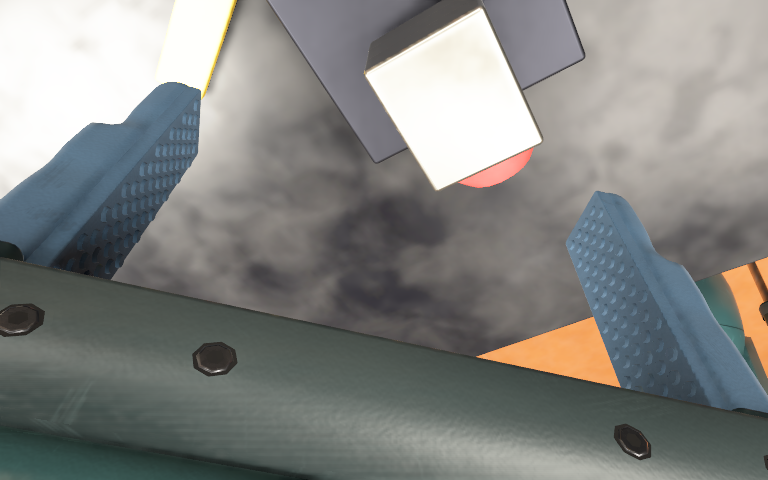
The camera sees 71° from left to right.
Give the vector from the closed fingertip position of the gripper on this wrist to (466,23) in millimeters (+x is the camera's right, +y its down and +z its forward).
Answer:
(22, -50, 19)

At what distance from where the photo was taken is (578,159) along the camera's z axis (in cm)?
28.5

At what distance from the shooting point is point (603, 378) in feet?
6.004

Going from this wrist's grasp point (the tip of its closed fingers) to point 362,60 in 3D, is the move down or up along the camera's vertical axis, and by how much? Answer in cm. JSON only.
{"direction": "up", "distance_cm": 5.4}

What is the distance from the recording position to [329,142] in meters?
0.286

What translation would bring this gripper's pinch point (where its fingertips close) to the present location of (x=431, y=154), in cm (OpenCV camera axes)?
(1.4, -1.2, 4.7)

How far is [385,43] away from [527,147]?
64mm

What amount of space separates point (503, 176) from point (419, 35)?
7.1 cm

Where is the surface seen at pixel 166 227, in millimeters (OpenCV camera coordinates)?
(-132, -8, 324)

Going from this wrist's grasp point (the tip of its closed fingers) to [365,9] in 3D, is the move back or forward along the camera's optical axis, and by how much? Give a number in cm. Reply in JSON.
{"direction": "forward", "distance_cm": 5.6}

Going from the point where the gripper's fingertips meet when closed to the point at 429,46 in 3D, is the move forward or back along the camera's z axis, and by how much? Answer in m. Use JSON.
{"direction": "forward", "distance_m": 0.024}

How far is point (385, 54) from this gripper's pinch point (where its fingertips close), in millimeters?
55

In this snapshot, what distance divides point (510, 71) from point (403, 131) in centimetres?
4.2

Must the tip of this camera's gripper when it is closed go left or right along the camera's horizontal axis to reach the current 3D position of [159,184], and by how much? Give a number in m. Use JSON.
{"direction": "left", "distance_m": 0.055}

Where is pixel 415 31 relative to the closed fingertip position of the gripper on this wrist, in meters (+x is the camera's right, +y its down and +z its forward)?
(0.007, -0.053, 0.033)

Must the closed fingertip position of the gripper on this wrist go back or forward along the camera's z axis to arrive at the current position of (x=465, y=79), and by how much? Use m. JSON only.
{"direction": "forward", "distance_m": 0.030}

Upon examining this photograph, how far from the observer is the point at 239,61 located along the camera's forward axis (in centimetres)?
26.2

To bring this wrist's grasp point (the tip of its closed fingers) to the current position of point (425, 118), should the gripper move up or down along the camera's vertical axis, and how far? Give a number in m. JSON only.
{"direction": "up", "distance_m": 0.024}

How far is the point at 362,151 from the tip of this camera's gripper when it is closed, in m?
0.140

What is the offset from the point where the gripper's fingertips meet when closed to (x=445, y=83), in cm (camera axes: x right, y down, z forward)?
(1.7, -3.4, 3.1)
